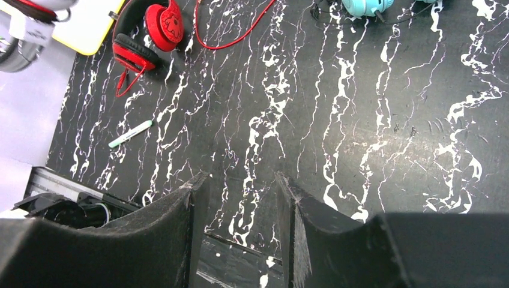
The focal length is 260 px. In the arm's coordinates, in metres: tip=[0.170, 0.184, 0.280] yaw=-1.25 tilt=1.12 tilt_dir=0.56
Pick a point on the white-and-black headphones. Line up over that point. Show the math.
White-and-black headphones: pixel (34, 18)
Spot straight below the gripper: (325, 188)
Offset right in the picture: about -0.329 m
Offset up in the picture: about 0.227 m
Picture right, in the arm's axes = (cos(yaw), sin(yaw)) = (cos(-1.25), sin(-1.25)) = (0.315, -0.949)
Picture up, in the arm's axes = (-sin(yaw), cos(yaw)) = (0.949, 0.315)
Move = offset right * picture right + offset up * picture up = -0.329 * (0.315, -0.949) + 0.227 * (0.949, 0.315) = (0.112, 0.384) m
New position = tip + move = (0.170, 0.184) + (0.112, 0.384) = (0.282, 0.568) m
Distance to move = sqrt(0.112^2 + 0.384^2) = 0.400 m
Lined up before moving (within 0.02 m)? 0.400 >= 0.02, so no
